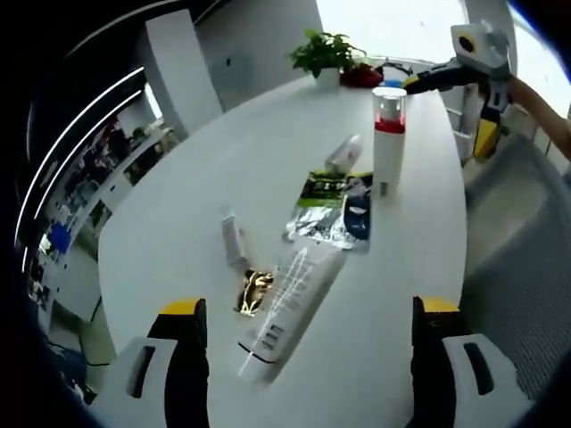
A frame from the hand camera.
What depth does the camera see point (287, 81) at? No need to be exact. Reply in plain English.
Answer:
Estimated at 207 cm.
Estimate how far the white table at (178, 214) lies from the gold sachet at (253, 292) in the physical scene. No need to be exact. Reply in plain English.
Answer:
Around 29 cm.
How much distance separates the camera from the small bottle at (345, 153)? No need to be exact. Reply in plain English.
Answer:
33 cm, roughly.
Guess how far the white table at (178, 214) is from the lens. No need to be exact. Reply in plain English.
Answer:
I'd say 37 cm.
is point (218, 156) nearer to camera compared to the gold sachet at (253, 292)
(yes/no)
Answer:
No
